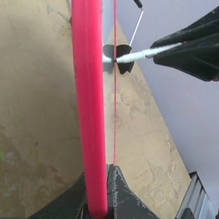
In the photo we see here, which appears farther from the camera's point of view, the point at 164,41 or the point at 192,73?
the point at 192,73

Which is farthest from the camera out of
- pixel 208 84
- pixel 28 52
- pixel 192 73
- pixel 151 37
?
pixel 151 37

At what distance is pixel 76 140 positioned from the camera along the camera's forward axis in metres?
0.370

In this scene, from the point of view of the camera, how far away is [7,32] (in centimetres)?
34.8

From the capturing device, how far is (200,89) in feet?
2.373

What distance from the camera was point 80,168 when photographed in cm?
34.9

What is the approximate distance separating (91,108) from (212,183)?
2.545 ft

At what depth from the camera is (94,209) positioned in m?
0.080

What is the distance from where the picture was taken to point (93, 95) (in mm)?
67

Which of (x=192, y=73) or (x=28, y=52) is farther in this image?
(x=28, y=52)

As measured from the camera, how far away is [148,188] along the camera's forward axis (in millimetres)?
488

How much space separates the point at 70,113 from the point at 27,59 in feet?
0.299

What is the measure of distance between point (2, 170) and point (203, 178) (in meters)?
0.647

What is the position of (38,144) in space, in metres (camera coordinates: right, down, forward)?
(-0.081, 0.040, 0.307)

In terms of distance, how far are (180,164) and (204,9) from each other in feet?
1.343

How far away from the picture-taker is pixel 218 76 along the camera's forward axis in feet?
1.026

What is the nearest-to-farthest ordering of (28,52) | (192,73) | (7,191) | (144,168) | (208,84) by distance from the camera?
(7,191) → (192,73) → (28,52) → (144,168) → (208,84)

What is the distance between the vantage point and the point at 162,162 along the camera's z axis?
601mm

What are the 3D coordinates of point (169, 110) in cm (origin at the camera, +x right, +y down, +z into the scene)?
(17.5, 0.3, 76.9)

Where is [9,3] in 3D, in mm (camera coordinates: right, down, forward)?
(-136, -145, 378)

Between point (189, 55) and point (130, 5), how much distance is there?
1.767 feet

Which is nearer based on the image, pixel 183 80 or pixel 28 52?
pixel 28 52

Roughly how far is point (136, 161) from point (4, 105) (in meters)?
0.279
